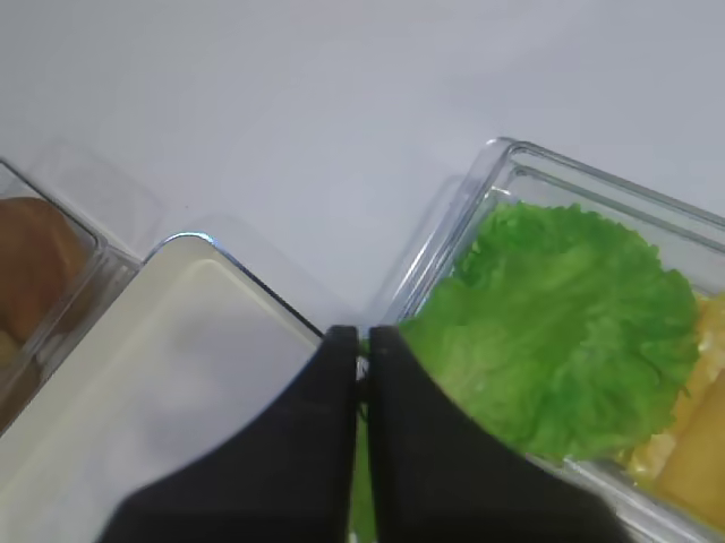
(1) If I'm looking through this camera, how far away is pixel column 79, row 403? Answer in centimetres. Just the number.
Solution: 36.6
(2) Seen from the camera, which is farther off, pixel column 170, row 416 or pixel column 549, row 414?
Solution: pixel column 170, row 416
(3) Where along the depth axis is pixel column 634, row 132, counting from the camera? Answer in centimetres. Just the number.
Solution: 31.5
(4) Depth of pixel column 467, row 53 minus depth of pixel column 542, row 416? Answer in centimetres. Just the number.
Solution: 11.5
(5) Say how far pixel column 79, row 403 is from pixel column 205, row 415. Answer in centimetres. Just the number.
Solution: 9.5
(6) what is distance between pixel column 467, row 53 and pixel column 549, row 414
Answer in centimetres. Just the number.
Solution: 23.3
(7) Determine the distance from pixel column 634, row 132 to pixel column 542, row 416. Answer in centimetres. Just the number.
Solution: 17.3
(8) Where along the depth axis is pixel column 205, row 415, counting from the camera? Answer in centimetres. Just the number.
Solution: 33.8
